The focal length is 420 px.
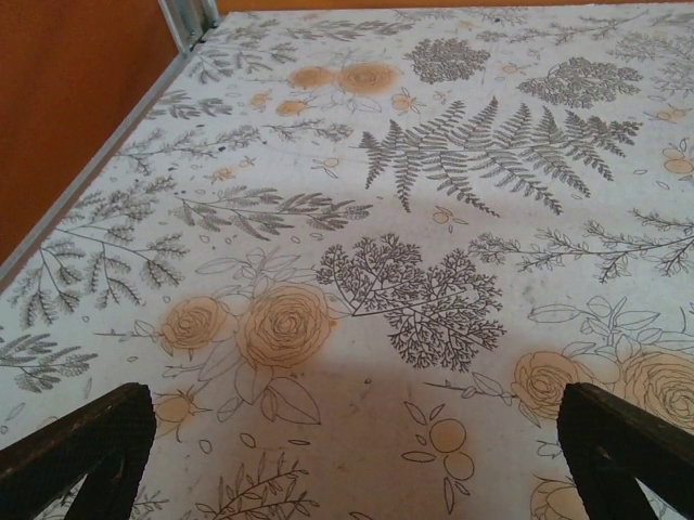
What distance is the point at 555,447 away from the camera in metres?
0.140

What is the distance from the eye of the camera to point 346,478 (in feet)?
0.464

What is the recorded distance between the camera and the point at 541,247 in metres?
0.191

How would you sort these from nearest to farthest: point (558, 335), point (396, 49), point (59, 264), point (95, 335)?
1. point (558, 335)
2. point (95, 335)
3. point (59, 264)
4. point (396, 49)

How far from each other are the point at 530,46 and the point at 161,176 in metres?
0.268

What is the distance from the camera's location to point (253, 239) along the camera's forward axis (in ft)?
0.698

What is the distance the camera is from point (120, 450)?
0.277 ft

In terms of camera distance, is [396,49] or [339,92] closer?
[339,92]

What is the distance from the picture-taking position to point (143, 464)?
93 mm

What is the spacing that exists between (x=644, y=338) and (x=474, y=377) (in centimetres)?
6.7

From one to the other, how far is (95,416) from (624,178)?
24.0 cm

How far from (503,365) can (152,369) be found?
0.140 metres

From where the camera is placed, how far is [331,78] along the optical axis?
0.300 meters

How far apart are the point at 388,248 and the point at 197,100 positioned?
0.196 m

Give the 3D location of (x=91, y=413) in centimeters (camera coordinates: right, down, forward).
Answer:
(-4.7, 2.8, 7.7)

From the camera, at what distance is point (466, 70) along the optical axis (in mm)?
287

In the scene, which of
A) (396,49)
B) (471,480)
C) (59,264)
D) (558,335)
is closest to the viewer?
(471,480)

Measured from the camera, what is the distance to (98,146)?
0.344 metres

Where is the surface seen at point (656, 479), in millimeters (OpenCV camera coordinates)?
(50, 36, 68)

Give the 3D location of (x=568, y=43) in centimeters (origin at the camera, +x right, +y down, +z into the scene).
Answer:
(15.6, -15.2, 29.6)

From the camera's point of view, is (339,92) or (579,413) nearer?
(579,413)

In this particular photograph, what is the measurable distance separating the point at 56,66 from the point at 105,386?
26.0 cm

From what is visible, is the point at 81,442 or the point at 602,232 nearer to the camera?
the point at 81,442
